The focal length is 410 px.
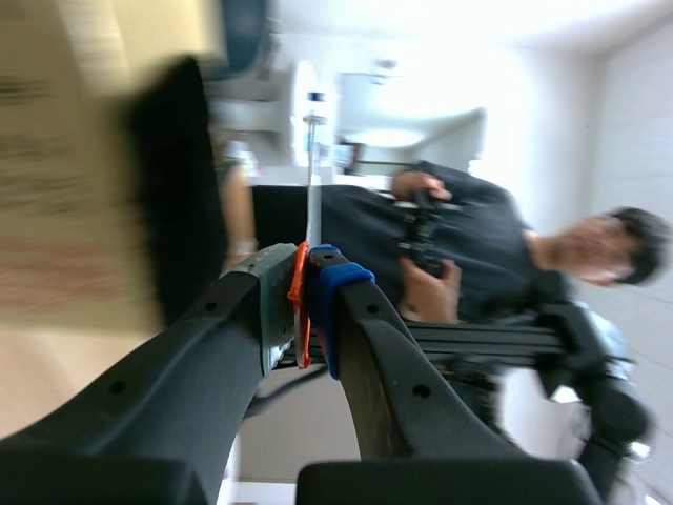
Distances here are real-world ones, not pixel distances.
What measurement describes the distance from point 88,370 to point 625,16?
8.572 feet

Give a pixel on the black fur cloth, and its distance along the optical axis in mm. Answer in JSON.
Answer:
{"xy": [172, 188], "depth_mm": 131}

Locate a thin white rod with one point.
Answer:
[313, 179]

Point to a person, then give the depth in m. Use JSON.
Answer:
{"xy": [473, 253], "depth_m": 1.020}

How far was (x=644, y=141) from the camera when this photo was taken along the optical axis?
207.5 centimetres

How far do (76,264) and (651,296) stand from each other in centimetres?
241.3

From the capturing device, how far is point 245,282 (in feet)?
0.299

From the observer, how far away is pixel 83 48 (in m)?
0.097

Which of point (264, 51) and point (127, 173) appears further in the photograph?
point (264, 51)

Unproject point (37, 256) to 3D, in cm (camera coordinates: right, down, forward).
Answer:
(-10.7, 0.2, 14.1)

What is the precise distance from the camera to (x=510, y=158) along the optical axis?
252.8cm

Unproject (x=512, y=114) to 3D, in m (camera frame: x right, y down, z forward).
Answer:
(1.035, -0.830, 2.496)

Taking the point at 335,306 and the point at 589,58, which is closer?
the point at 335,306

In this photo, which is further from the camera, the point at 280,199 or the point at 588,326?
the point at 280,199

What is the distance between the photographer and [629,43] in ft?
7.283

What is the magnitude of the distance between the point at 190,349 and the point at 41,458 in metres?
0.028

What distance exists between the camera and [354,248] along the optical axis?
0.985 m

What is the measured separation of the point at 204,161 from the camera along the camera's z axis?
0.482ft

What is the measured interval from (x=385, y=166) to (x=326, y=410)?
1.681 m

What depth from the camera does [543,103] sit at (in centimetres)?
247.9
